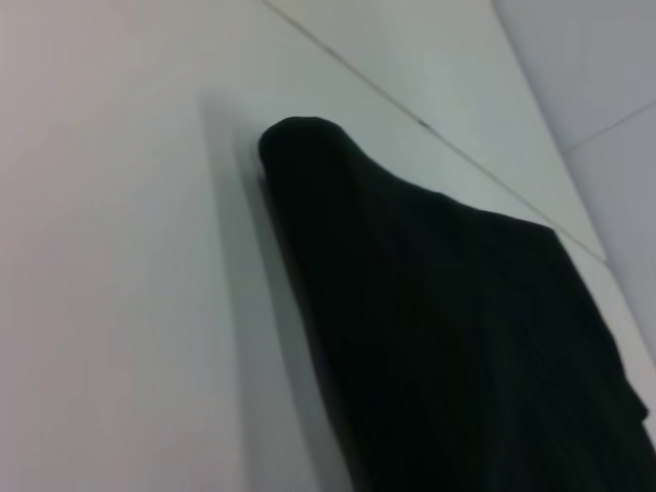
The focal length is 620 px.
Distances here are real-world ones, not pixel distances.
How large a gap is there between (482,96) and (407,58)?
0.178 meters

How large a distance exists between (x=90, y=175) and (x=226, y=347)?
0.064 metres

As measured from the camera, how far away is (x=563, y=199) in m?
0.744

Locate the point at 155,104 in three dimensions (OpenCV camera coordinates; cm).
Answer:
(-5.7, -5.1, 21.8)

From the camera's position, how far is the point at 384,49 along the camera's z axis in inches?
17.92

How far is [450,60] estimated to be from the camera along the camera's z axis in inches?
23.66

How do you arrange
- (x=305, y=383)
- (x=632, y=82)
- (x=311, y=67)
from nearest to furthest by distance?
(x=305, y=383) → (x=311, y=67) → (x=632, y=82)

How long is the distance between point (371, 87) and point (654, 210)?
21.80 inches

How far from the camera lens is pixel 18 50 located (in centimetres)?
18.1

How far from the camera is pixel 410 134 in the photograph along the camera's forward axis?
0.417m

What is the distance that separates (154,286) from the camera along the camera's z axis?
0.179 m

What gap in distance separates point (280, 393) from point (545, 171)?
24.51 inches

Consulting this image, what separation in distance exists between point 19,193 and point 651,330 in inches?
30.61

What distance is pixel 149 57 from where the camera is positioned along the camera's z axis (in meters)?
0.228

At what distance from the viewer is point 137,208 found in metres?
0.188

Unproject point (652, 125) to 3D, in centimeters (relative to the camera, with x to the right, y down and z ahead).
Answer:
(42.8, -16.1, 81.4)

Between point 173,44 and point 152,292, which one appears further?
point 173,44

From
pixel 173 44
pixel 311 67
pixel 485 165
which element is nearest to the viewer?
pixel 173 44

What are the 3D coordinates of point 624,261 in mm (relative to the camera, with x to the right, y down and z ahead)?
(387, 15, 802)

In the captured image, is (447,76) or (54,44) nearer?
(54,44)

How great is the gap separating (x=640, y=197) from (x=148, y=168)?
2.504 feet

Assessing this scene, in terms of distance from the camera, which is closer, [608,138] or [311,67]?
[311,67]

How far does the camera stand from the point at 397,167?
373 millimetres
